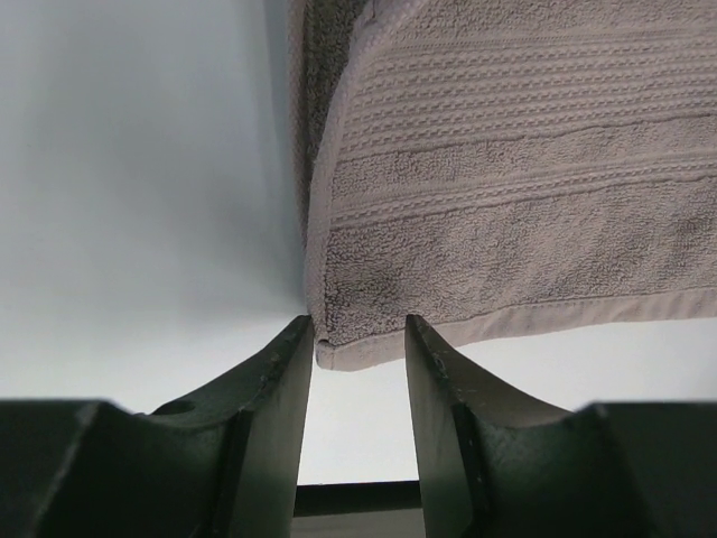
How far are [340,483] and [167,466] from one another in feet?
0.627

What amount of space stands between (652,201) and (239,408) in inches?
7.12

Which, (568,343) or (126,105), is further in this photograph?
(568,343)

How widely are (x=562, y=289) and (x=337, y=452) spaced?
12.6cm

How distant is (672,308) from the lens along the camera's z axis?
207 millimetres

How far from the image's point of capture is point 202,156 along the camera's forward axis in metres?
0.120

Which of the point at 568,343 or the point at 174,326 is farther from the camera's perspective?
the point at 568,343

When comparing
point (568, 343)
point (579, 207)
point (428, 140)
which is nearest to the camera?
point (428, 140)

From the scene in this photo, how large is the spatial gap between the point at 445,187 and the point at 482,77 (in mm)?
35

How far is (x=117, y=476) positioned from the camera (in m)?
0.035

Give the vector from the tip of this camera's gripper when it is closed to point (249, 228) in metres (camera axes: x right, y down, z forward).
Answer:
(-0.035, -0.030, -0.015)

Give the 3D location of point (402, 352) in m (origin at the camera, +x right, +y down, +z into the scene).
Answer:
(0.015, 0.035, 0.175)

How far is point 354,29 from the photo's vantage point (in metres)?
0.113

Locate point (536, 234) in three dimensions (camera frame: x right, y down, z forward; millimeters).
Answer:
(66, -12, 164)

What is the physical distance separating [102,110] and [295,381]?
0.085 metres

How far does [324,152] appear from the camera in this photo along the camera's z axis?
0.124 m

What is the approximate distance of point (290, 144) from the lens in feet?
0.411

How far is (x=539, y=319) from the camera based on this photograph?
0.187 metres

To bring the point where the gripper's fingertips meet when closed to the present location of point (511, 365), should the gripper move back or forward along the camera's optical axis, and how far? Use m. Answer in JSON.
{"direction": "forward", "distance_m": 0.055}

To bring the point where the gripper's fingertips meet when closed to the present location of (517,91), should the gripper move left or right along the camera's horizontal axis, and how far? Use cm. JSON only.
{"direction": "right", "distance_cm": 5.0}

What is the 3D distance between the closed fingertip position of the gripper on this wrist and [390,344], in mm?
26

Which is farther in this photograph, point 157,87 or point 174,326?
point 174,326

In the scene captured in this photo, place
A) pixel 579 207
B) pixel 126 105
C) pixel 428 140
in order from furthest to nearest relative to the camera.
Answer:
pixel 579 207 → pixel 428 140 → pixel 126 105

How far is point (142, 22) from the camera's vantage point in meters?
0.102

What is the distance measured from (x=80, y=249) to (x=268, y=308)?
6.0 cm

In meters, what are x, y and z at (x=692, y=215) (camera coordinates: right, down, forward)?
(0.142, -0.022, 0.182)

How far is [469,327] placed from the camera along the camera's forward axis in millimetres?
177
